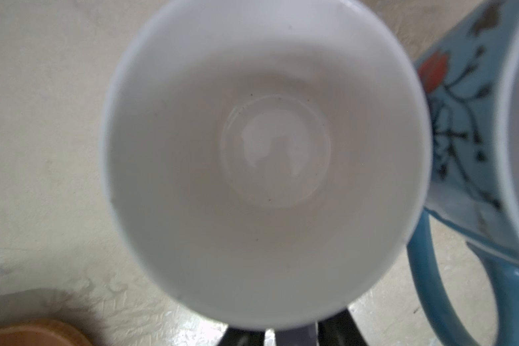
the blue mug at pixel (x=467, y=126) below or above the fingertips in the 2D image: Above.
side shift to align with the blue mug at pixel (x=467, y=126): Right by 39 mm.
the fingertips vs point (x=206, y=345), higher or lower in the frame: Higher.
